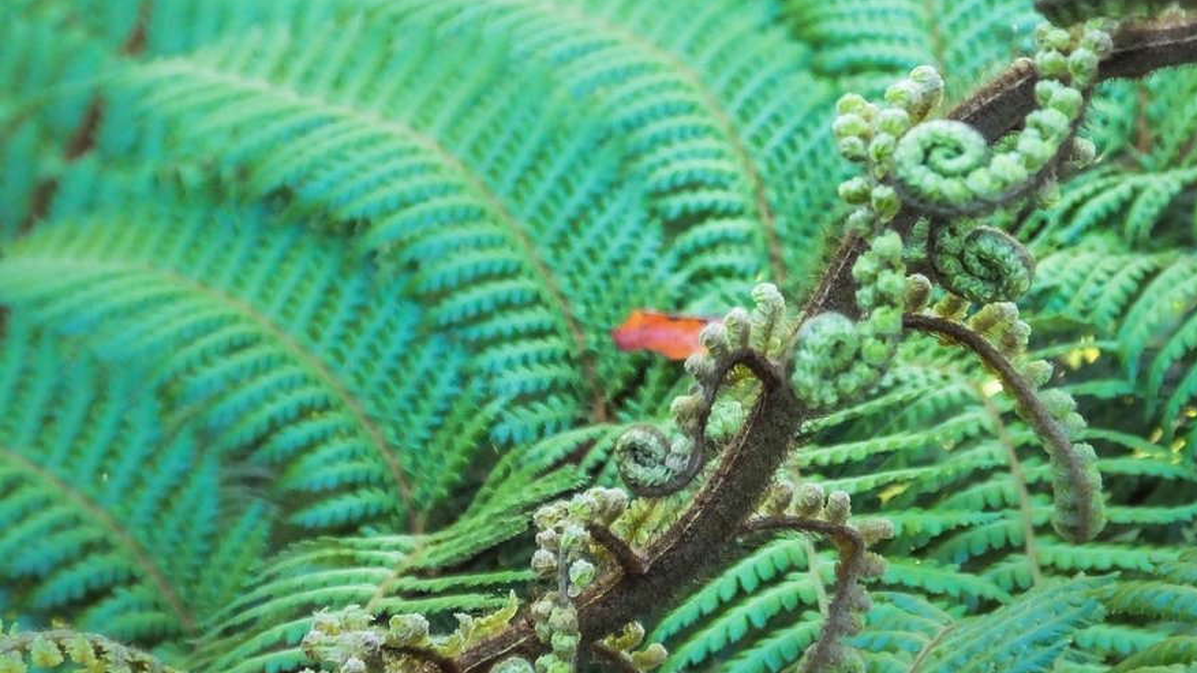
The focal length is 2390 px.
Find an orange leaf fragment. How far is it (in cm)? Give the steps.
Position in the image: (661, 333)
Endpoints: (613, 332), (698, 335)
Apparent span = √((698 − 613)² + (335 − 332)²) = 85 px
Real span ≈ 2.2 cm
Distance from the camera = focal length × real span / apparent span = 2390 × 2.2 / 85 = 61.9 cm
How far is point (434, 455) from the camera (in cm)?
59.3
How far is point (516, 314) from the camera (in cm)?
60.3
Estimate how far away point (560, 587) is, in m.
0.42
